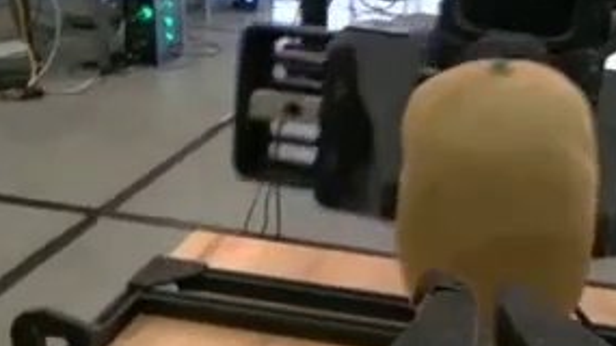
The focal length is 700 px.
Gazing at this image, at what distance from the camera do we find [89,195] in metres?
3.100

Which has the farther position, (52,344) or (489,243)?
(52,344)

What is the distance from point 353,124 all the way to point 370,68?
0.018m

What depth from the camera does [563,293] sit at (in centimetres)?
14.3

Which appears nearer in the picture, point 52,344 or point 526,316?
point 526,316

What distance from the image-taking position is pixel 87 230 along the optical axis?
110.46 inches

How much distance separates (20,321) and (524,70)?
2.007 feet

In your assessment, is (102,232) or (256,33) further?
(102,232)

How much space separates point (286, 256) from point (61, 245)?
2080 millimetres

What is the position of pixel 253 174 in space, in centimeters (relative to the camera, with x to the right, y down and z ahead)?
(-1.8, 0.0, 25.6)

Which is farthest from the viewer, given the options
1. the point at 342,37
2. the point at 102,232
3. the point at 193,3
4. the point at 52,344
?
the point at 193,3

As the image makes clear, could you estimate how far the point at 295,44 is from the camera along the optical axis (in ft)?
0.807

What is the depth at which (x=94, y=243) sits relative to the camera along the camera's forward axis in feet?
8.899

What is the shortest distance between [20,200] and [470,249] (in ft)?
10.372

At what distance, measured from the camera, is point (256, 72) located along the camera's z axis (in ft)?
0.818

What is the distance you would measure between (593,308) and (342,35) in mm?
591

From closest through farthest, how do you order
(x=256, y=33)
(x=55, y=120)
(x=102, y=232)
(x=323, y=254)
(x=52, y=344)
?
(x=256, y=33), (x=52, y=344), (x=323, y=254), (x=102, y=232), (x=55, y=120)

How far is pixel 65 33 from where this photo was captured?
16.551ft

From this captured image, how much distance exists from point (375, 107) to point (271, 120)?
4.8 cm

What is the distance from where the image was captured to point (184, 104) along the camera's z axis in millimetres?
4344

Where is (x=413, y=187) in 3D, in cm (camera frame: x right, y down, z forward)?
(2.3, 0.3, 15.1)

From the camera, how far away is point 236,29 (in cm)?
590.6

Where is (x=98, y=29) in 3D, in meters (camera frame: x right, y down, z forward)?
(-1.400, -0.979, 5.036)
